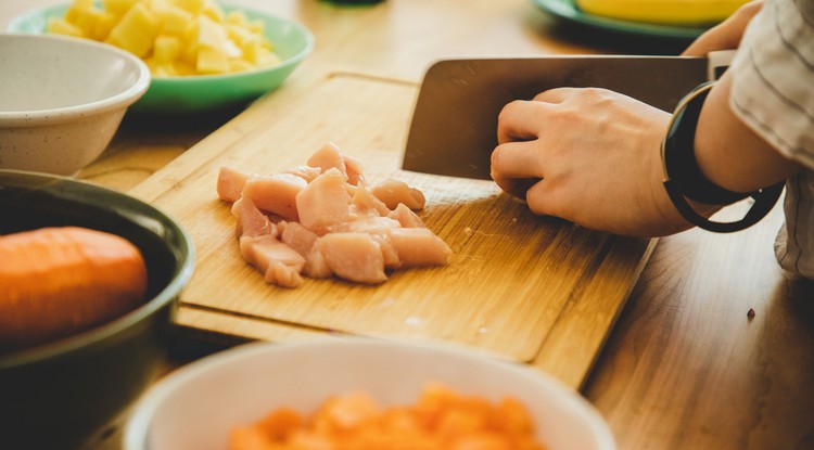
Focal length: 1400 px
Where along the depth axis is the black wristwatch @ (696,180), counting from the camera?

Around 0.688 metres.

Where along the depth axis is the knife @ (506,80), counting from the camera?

Around 0.810 metres.

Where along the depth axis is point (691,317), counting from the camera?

Around 0.720 metres.

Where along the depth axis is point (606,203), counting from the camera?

Around 0.728 metres.

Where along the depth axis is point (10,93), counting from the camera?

Around 0.831 metres.

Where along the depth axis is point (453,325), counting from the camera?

Around 0.685 metres.

